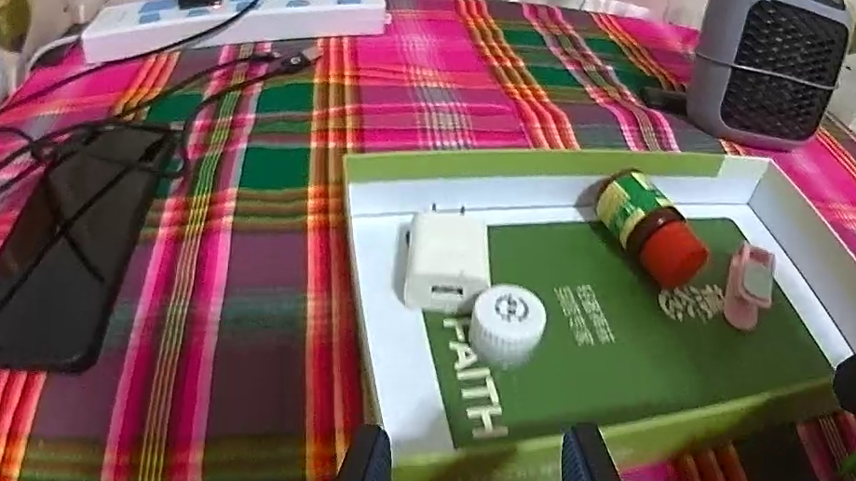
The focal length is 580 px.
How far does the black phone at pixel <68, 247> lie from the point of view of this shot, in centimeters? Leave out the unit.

21.6

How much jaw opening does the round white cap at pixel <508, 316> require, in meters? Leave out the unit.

0.026

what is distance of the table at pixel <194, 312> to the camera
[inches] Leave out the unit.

8.4

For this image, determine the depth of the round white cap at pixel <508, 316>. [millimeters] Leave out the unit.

207

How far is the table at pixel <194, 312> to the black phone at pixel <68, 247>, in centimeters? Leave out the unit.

7.8

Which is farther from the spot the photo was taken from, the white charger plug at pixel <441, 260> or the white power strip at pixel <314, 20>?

white power strip

